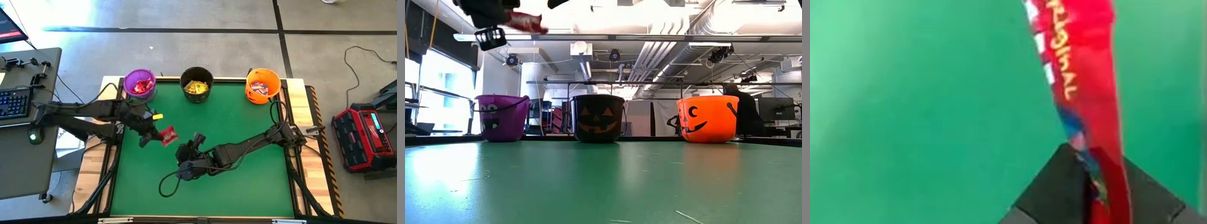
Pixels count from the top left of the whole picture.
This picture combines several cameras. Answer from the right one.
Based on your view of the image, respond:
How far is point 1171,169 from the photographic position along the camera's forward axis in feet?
1.412

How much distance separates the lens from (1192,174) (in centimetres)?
44.4

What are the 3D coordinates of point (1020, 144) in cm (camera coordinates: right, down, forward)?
(0.9, 2.2, 35.5)

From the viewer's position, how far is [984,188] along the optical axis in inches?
13.05

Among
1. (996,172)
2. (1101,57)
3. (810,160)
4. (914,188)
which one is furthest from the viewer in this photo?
(996,172)

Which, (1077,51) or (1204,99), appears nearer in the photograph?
(1077,51)

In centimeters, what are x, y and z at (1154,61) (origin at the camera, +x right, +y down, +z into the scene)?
(13.9, -4.8, 45.6)

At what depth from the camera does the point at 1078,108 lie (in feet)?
0.251

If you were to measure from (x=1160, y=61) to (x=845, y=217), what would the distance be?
1.027 feet

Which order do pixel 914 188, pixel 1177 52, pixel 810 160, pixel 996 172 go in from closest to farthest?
pixel 810 160, pixel 914 188, pixel 996 172, pixel 1177 52

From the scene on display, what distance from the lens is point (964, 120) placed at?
33.6 centimetres

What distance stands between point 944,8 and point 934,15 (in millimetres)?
11

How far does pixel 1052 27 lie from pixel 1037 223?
0.100 ft

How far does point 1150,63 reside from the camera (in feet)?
1.482

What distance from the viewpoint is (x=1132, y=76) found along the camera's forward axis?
0.434 meters

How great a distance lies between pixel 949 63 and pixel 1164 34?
0.791 ft

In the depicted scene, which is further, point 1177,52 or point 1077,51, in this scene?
point 1177,52

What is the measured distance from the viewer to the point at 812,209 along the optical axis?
275mm

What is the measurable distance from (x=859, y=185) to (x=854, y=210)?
0.014m

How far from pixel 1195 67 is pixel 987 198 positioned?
10.91 inches

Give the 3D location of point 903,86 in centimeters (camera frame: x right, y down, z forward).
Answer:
(-6.6, -1.7, 32.0)

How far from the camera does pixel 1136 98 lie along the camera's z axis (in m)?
0.429

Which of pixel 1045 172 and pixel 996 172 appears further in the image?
pixel 996 172
